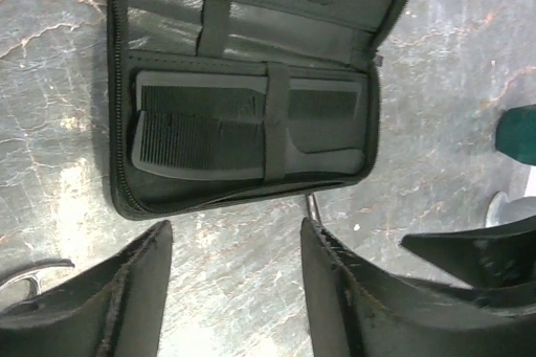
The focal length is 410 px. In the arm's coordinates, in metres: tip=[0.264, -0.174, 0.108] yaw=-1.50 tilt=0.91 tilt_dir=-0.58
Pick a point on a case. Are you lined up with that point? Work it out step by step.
Case: pixel (244, 10)
Going straight down, the gripper lands at: (135, 189)
Error right in the image: about 0.069 m
Error up in the image: about 0.095 m
Image right, in the arm's axes = (cos(yaw), sin(yaw)) = (cos(-1.50), sin(-1.50)) = (0.071, -0.997)
Image up, in the arm's axes = (-sin(yaw), cos(yaw)) = (0.997, 0.071)
Move = error right * image right + error up * image up = 0.069 * (0.071, -0.997) + 0.095 * (0.997, 0.071) = (0.100, -0.062) m
New position = tip + move = (0.264, -0.174) + (0.100, -0.062) = (0.364, -0.236) m
Length of the move = sqrt(0.100^2 + (-0.062)^2) = 0.118 m
Lined up (within 0.02 m)? 0.118 >= 0.02, so no
